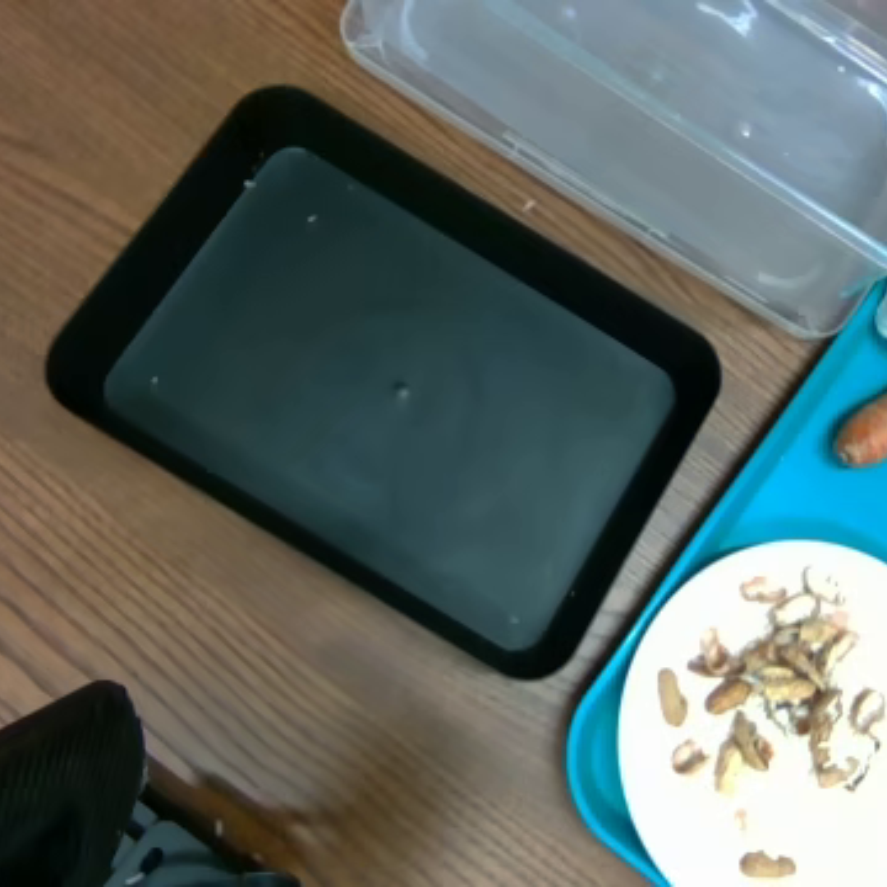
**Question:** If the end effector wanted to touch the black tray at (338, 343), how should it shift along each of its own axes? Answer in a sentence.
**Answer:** The hand-frame displacement from the fingertips to the black tray at (338, 343) is 9.2 centimeters to the left, 5.8 centimeters down and 31.0 centimeters forward.

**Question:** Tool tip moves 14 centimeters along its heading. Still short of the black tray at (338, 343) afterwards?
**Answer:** yes

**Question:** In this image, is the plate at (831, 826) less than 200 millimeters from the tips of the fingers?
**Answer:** no

